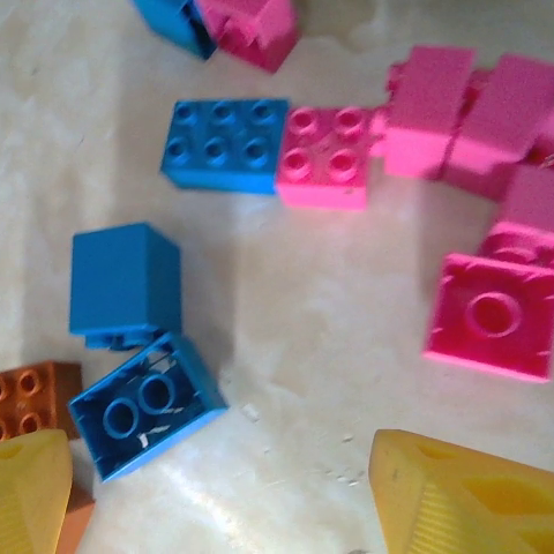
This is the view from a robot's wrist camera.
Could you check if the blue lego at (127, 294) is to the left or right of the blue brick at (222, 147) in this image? Left
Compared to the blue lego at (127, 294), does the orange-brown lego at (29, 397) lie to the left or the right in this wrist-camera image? Left
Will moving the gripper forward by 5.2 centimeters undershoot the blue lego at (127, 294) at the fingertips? Yes
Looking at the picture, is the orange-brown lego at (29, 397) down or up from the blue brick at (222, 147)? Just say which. Down
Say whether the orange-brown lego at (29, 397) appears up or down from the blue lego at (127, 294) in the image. Down
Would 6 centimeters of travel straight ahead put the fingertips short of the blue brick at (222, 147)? Yes
